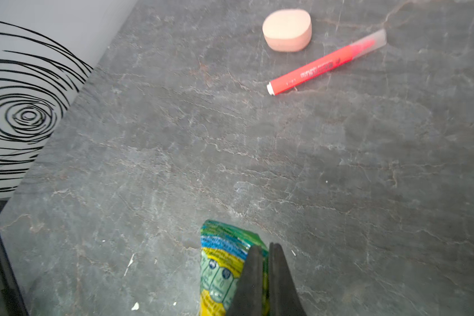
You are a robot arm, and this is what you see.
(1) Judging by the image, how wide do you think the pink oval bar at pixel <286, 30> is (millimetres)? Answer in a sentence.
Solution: From the image, the width of the pink oval bar at pixel <286, 30> is estimated at 60 millimetres.
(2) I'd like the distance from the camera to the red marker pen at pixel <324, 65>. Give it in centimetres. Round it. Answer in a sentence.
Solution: Relative to the camera, the red marker pen at pixel <324, 65> sits at a depth of 21 centimetres.
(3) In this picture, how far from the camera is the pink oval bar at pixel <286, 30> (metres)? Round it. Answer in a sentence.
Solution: In this image, the depth of the pink oval bar at pixel <286, 30> is roughly 0.22 metres.
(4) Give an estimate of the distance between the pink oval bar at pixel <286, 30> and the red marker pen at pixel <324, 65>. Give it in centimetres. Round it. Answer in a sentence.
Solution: The distance of the pink oval bar at pixel <286, 30> from the red marker pen at pixel <324, 65> is about 6 centimetres.
